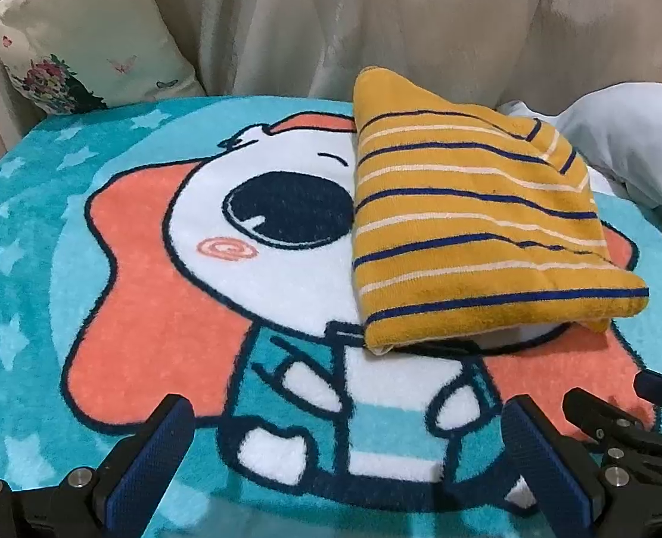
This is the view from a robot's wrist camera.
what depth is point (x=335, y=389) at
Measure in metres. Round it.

0.20 metres.

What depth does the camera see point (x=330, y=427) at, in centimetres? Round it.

18 centimetres.

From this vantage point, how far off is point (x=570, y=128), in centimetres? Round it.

34 centimetres.

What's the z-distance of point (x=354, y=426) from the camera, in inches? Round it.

7 inches.

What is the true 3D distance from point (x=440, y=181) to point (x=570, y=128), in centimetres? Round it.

27 centimetres.

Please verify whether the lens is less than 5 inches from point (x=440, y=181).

No.

